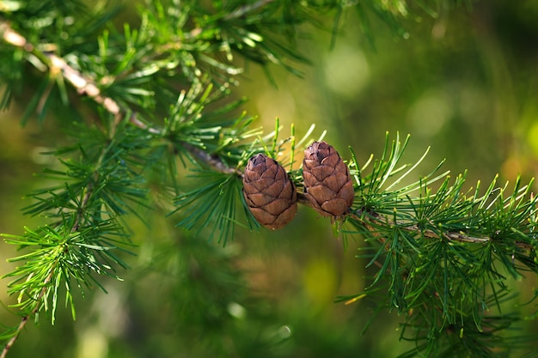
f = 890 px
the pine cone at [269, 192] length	2.9 cm
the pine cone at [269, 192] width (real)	1.9 cm
